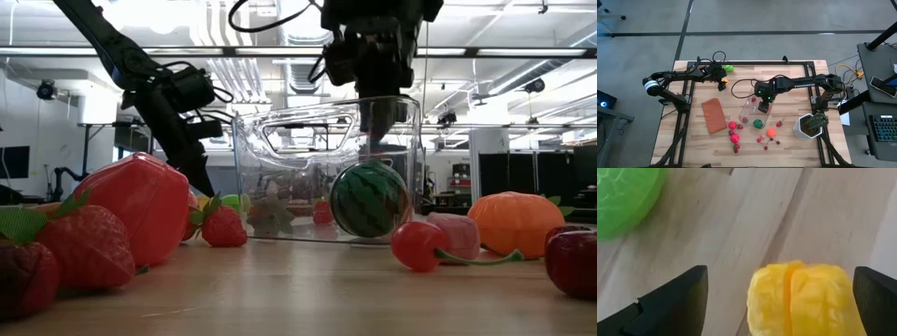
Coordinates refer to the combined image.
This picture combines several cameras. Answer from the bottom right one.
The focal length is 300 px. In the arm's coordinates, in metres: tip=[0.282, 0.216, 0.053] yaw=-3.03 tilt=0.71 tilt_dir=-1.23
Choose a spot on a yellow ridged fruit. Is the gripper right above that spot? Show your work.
Yellow ridged fruit: pixel (807, 324)
Where the gripper would land: (784, 281)
Gap right in the image ≈ 0.008 m
Gap up in the image ≈ -0.017 m
Image right, in the arm's axes = (cos(yaw), sin(yaw)) = (cos(-3.03), sin(-3.03)) = (-0.994, -0.111)
Image up, in the arm's axes = (-sin(yaw), cos(yaw)) = (0.111, -0.994)
Move = gap right · image right + gap up · image up = 0.008 · (-0.994, -0.111) + (-0.017) · (0.111, -0.994) = (-0.010, 0.016) m
Target = tip + move = (0.282, 0.216) + (-0.010, 0.016) = (0.272, 0.232) m
Distance to move = √((-0.010)² + 0.016²) = 0.019 m
Lined up (within 0.02 m)? 0.019 < 0.02, so yes
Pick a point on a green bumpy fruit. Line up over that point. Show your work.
Green bumpy fruit: pixel (607, 179)
Where the gripper would land: (784, 281)
Gap right in the image ≈ -0.079 m
Gap up in the image ≈ 0.047 m
Image right, in the arm's axes = (cos(yaw), sin(yaw)) = (cos(-3.03), sin(-3.03)) = (-0.994, -0.111)
Image up, in the arm's axes = (-sin(yaw), cos(yaw)) = (0.111, -0.994)
Move = gap right · image right + gap up · image up = -0.079 · (-0.994, -0.111) + 0.047 · (0.111, -0.994) = (0.084, -0.038) m
Target = tip + move = (0.282, 0.216) + (0.084, -0.038) = (0.366, 0.178) m
Distance to move = √(0.084² + (-0.038)²) = 0.092 m
Lined up already (within 0.02 m)? 0.092 ≥ 0.02, so no
